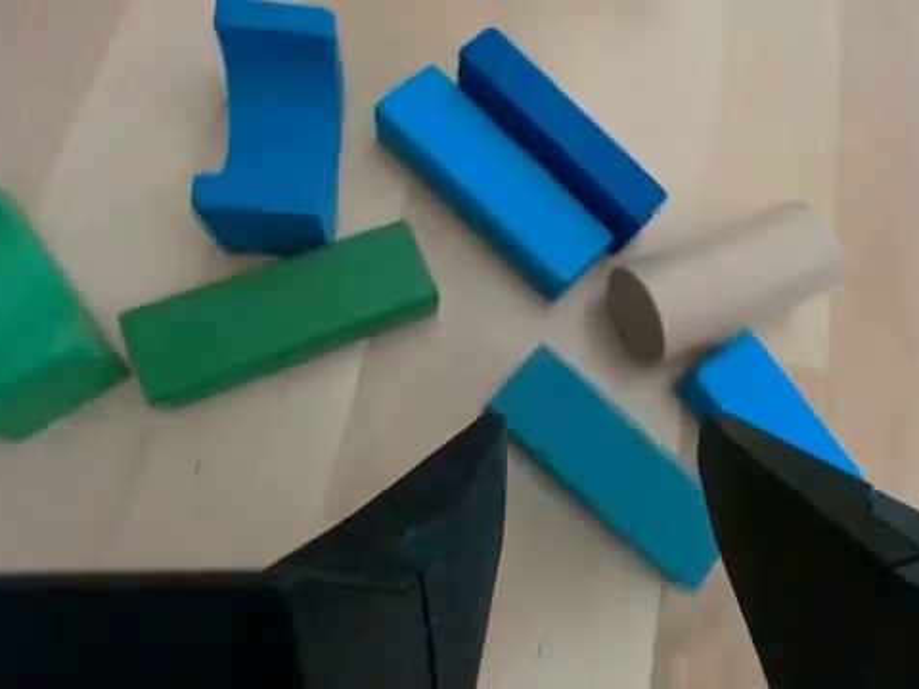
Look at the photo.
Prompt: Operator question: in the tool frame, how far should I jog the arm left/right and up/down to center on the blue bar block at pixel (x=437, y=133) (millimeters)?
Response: Aligning the claw with the blue bar block at pixel (x=437, y=133) in the tool frame takes 39 mm to the left and 50 mm up.

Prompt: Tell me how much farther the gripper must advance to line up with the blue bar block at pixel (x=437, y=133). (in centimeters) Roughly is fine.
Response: Estimated 9 cm.

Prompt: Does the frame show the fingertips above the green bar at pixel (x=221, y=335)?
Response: No.

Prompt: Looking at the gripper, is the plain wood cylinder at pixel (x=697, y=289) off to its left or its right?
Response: Looks like right.

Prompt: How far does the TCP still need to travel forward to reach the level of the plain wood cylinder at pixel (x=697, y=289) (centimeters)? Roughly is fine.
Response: Roughly 7 cm ahead of the tips.

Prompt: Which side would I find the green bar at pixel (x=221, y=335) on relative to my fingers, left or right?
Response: left

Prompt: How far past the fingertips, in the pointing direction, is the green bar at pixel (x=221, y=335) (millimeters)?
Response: Approximately 48 mm.

